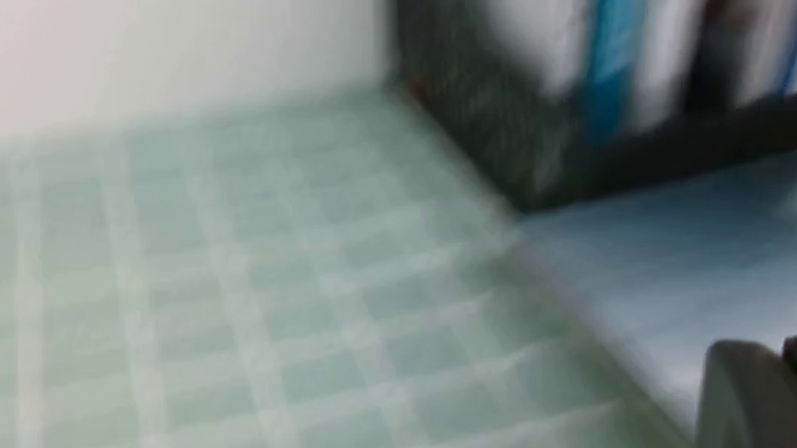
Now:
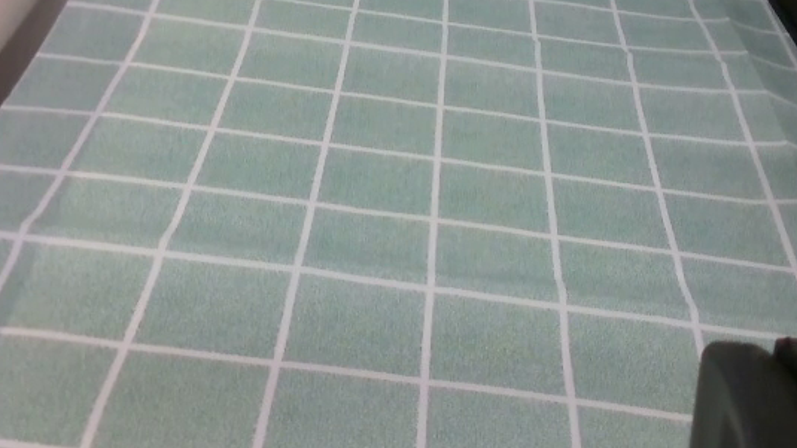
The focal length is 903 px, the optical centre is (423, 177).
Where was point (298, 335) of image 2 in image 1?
out of view
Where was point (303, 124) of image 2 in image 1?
[7, 406]
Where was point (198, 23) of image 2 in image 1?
out of view
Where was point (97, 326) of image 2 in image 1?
out of view
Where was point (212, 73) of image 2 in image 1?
out of view
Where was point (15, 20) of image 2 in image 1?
out of view
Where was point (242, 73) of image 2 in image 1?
out of view
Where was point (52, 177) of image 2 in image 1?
out of view
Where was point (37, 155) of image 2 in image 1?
out of view
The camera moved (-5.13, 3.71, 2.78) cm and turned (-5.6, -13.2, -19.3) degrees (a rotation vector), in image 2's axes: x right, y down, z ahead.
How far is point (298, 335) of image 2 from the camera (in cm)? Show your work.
Same point in image 1: out of view, so can't triangulate
Depth by eye ~ 34.1 cm
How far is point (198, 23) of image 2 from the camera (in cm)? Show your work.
Same point in image 1: out of view, so can't triangulate
Depth by eye ~ 50.4 cm
